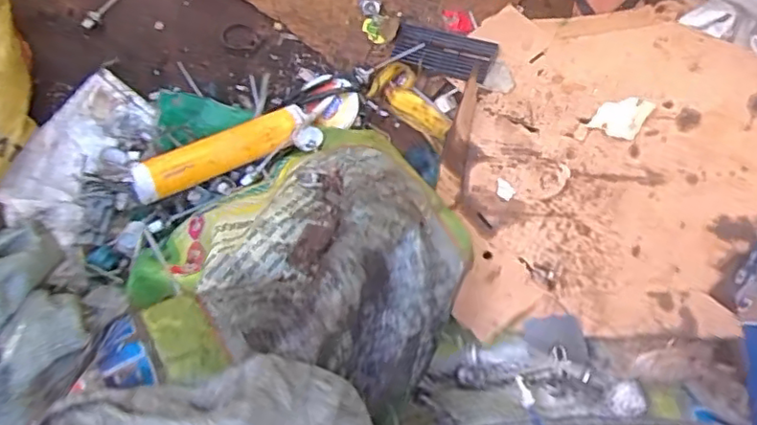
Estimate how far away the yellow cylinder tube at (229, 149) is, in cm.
75.8
